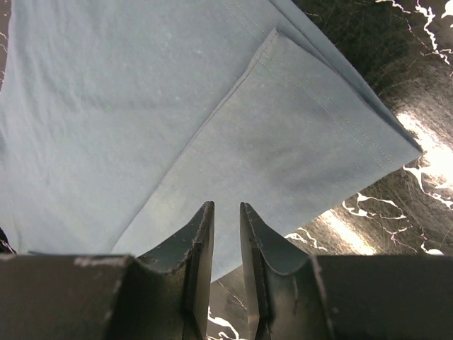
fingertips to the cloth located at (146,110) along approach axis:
5.4 in
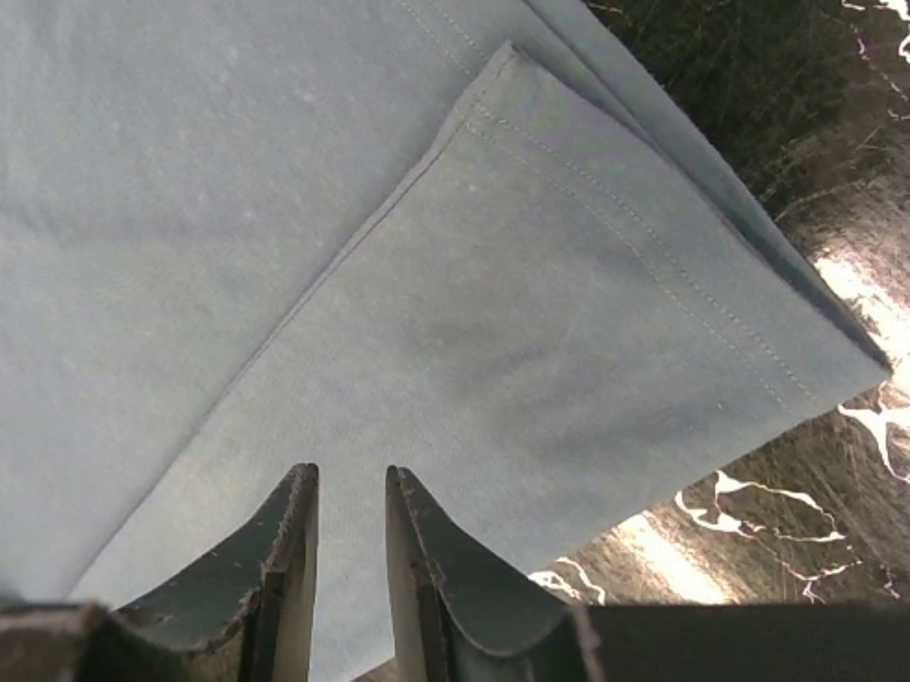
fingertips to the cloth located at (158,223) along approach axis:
5.5 in
